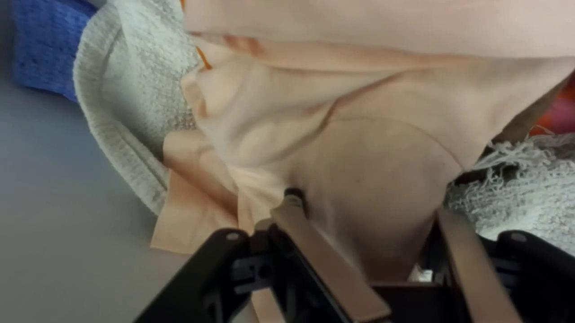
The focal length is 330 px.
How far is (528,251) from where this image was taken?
0.10 m

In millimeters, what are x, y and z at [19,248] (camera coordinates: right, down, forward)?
(-111, 35, 136)

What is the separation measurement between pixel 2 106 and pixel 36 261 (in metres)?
0.10

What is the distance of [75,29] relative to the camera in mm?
165

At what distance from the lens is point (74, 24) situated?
0.539ft

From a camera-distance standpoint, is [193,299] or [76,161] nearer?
[193,299]

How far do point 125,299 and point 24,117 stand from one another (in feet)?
0.40

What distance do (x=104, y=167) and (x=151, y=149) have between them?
32 mm

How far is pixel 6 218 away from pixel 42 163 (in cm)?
3.8

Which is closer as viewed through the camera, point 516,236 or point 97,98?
point 516,236

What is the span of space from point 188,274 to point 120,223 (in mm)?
98

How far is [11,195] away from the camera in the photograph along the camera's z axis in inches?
5.92

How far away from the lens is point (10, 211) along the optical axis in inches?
5.71

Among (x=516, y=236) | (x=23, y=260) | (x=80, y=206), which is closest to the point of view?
(x=516, y=236)

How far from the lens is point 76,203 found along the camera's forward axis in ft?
0.54

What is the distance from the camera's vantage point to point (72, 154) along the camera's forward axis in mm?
186

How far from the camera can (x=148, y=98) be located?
0.551 ft

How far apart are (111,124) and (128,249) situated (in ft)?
0.22

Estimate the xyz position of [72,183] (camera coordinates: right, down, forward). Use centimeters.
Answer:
(-11.3, 1.1, 17.3)

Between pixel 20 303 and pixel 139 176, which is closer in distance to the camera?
pixel 20 303

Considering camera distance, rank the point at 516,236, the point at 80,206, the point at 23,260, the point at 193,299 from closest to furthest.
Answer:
the point at 193,299
the point at 516,236
the point at 23,260
the point at 80,206

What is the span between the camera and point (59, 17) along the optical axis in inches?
6.43

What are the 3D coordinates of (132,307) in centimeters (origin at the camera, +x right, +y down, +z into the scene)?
(-6.8, 6.2, 14.3)
